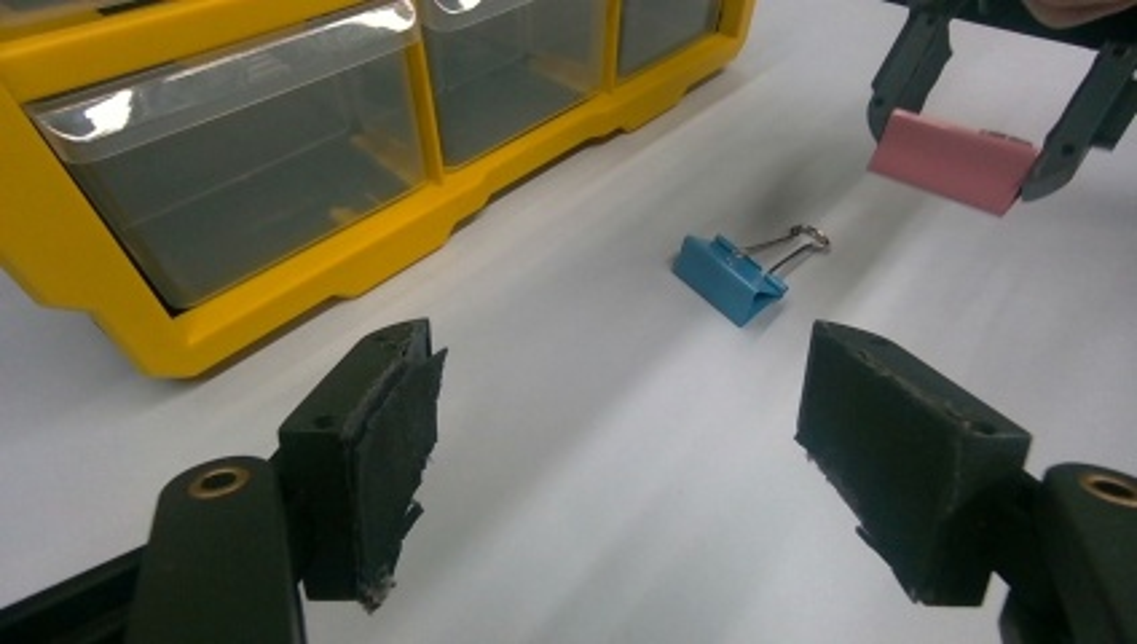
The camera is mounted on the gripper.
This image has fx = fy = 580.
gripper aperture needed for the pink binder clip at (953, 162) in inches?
Looks like 0.8 inches.
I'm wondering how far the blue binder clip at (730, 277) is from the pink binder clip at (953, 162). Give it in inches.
approx 3.5 inches
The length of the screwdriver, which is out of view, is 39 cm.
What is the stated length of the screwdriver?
The stated length of the screwdriver is 39 cm.
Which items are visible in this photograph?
A drawer unit, two binder clips, and two dark grippers are visible.
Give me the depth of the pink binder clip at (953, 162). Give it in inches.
About 7.0 inches from the camera.
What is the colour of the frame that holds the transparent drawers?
Yellow
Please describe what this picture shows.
A gripper's dark jaws are open above a white surface on which a binder clip lies near a drawer unit, while another gripper holds a second clip-like object at the upper right.
